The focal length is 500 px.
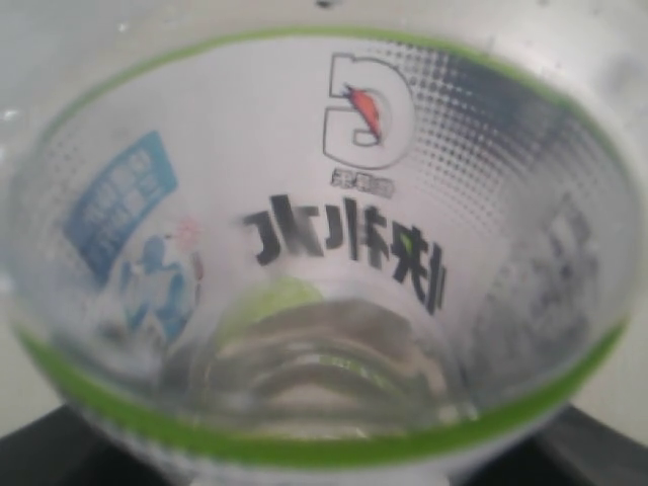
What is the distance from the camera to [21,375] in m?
0.218

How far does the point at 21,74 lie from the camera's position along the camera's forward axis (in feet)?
1.371

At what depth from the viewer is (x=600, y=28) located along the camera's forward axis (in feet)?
1.177
